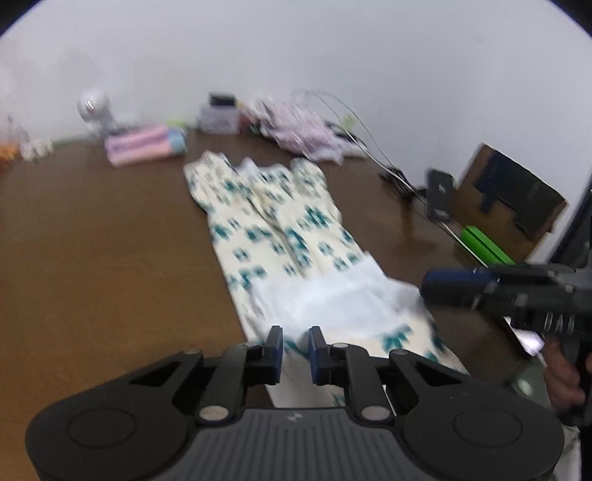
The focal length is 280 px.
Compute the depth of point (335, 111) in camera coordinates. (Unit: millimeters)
754
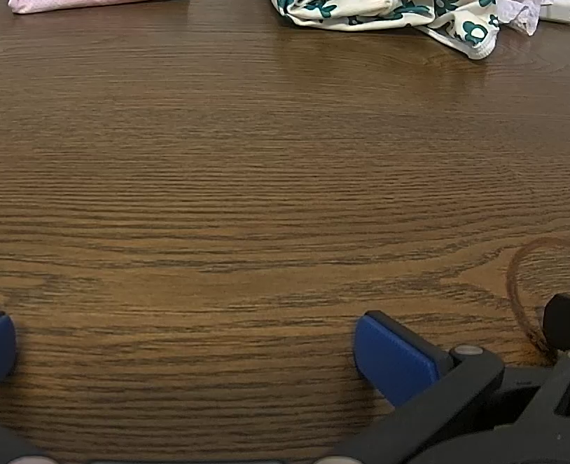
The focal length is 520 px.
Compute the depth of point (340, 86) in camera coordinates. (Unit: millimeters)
305
